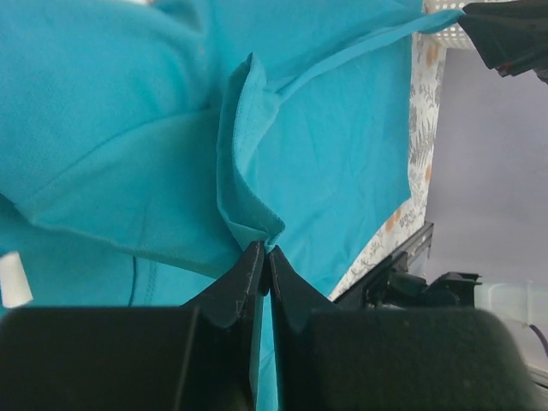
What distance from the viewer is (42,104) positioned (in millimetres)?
147

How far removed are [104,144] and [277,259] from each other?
0.116 m

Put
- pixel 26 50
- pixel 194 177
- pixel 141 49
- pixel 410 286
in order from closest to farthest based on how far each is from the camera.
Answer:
pixel 26 50 < pixel 141 49 < pixel 194 177 < pixel 410 286

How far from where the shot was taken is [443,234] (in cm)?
80.9

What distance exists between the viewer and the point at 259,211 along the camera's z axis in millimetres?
172

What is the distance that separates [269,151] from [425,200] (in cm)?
58.0

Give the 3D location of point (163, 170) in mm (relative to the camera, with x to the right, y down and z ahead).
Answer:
(-63, -23, 203)

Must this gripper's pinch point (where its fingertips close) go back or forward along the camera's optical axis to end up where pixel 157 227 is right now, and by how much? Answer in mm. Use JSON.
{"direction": "forward", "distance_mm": 52}

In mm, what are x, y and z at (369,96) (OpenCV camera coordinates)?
(127, -140, 417)

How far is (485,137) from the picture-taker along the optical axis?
70.0 cm

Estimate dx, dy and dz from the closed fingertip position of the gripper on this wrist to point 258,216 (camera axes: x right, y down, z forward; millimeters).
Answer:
(-3, -14, 23)

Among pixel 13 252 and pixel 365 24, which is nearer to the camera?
pixel 13 252

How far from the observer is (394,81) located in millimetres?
466

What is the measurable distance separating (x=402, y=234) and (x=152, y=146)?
1.858ft

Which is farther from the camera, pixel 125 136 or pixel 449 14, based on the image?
pixel 449 14

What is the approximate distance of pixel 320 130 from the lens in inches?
13.63

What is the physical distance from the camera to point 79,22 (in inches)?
5.87

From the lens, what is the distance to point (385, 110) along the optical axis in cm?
46.2

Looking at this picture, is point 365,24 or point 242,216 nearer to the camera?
point 242,216

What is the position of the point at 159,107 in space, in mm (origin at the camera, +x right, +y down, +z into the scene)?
(-62, -58, 193)

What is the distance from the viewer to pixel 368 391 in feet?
0.093

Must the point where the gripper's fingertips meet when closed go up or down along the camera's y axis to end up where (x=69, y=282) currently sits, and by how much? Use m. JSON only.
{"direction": "down", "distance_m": 0.021}

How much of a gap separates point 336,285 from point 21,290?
344mm

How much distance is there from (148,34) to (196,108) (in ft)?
0.166

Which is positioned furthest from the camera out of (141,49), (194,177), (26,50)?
(194,177)

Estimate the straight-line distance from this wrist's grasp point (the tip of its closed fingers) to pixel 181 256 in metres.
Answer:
0.077
